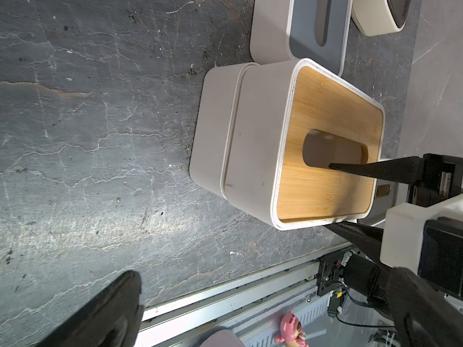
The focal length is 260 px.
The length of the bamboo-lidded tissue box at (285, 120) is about 20.9 centimetres.
